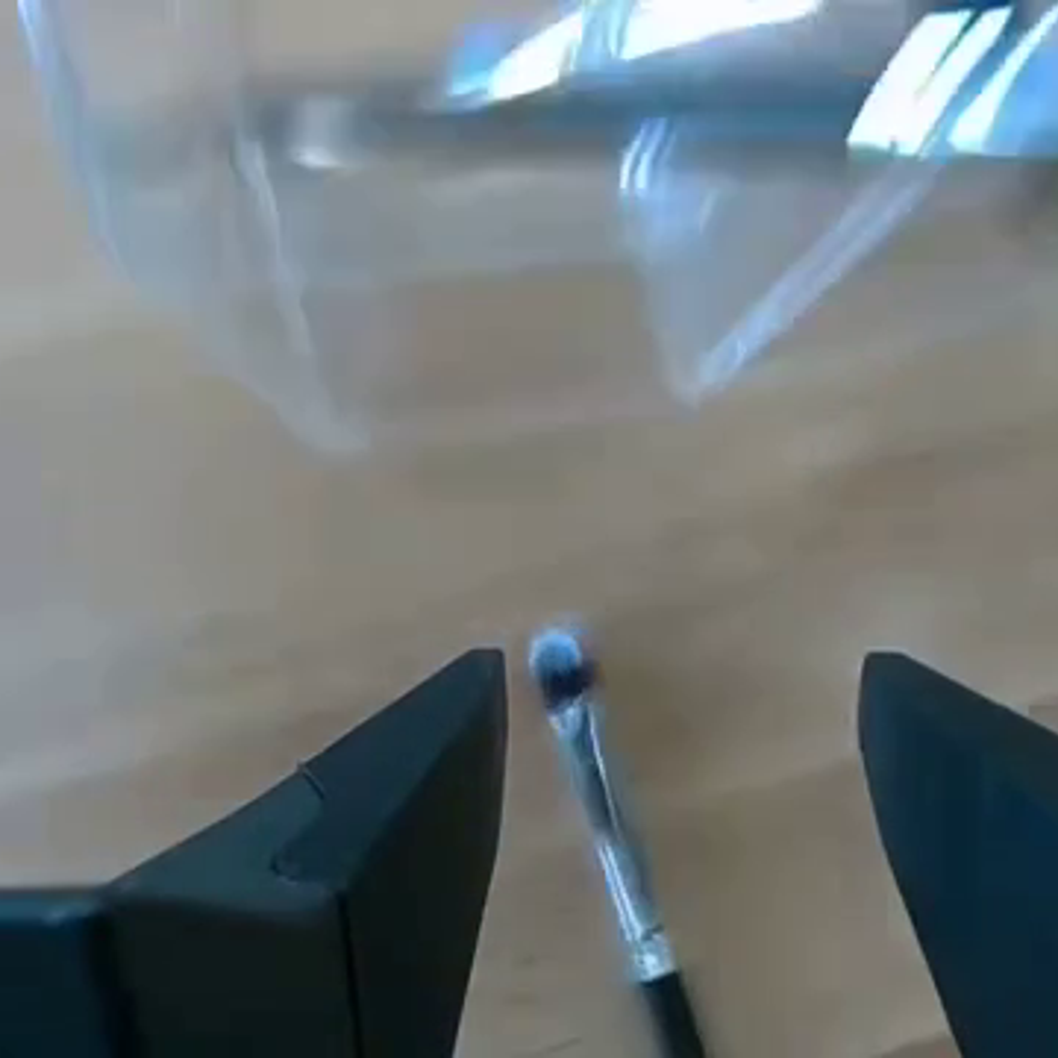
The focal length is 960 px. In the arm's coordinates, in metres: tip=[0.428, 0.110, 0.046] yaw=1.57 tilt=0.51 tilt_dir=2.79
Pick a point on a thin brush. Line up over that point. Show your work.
Thin brush: pixel (603, 824)
Going straight down, the gripper lands at: (642, 694)
Offset right in the picture ≈ -0.005 m
Offset up in the picture ≈ -0.018 m
Picture right, in the arm's axes = (cos(yaw), sin(yaw)) = (cos(1.57), sin(1.57)) = (0.001, 1.000)
Picture up, in the arm's axes = (-sin(yaw), cos(yaw)) = (-1.000, 0.001)
Move = offset right × picture right + offset up × picture up = -0.005 × (0.001, 1.000) + (-0.018) × (-1.000, 0.001) = (0.018, -0.005) m
Target = tip + move = (0.428, 0.110) + (0.018, -0.005) = (0.446, 0.105) m
Length of the move = √(0.018² + (-0.005)²) = 0.019 m
Lined up to begin with (within 0.02 m)? 0.019 < 0.02, so yes
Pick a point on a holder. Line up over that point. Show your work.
Holder: pixel (636, 218)
Going straight down, the gripper lands at: (642, 694)
Offset right in the picture ≈ -0.001 m
Offset up in the picture ≈ 0.071 m
Picture right, in the arm's axes = (cos(yaw), sin(yaw)) = (cos(1.57), sin(1.57)) = (0.001, 1.000)
Picture up, in the arm's axes = (-sin(yaw), cos(yaw)) = (-1.000, 0.001)
Move = offset right × picture right + offset up × picture up = -0.001 × (0.001, 1.000) + 0.071 × (-1.000, 0.001) = (-0.071, -0.001) m
Target = tip + move = (0.428, 0.110) + (-0.071, -0.001) = (0.357, 0.109) m
Length of the move = √((-0.071)² + (-0.001)²) = 0.071 m
Lined up to begin with (within 0.02 m)? 0.071 ≥ 0.02, so no
